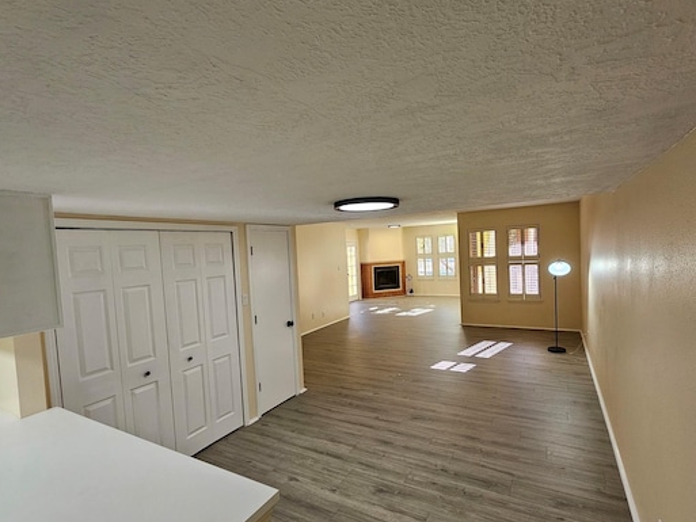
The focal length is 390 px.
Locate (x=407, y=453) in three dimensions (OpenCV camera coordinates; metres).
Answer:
(0.48, 1.54, 3.06)

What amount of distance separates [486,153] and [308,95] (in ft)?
2.71

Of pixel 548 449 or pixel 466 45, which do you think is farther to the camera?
pixel 548 449

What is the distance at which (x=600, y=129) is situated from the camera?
3.84 feet

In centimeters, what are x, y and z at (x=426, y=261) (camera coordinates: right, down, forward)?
(247, 2, 1229)

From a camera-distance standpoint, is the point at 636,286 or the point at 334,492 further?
the point at 334,492

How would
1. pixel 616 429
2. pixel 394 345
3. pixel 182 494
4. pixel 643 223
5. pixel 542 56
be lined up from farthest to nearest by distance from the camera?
pixel 394 345, pixel 616 429, pixel 643 223, pixel 182 494, pixel 542 56

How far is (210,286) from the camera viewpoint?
3.48m

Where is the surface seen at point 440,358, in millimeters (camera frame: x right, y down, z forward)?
(1323, 1409, 5565)

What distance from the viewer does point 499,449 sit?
3032 millimetres

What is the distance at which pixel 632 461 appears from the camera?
7.40ft

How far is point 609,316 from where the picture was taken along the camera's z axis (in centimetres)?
319

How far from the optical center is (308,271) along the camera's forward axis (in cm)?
816

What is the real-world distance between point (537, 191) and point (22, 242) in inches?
114

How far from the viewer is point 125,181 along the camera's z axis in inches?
61.9

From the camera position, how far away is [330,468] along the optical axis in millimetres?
2926

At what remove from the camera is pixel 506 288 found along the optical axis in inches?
288

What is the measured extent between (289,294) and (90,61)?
12.8 ft

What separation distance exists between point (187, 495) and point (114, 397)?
5.65 ft

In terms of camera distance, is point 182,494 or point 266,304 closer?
point 182,494

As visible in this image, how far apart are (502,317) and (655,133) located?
261 inches

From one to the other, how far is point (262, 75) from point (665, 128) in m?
1.21

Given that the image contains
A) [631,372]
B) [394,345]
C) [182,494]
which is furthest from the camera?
[394,345]
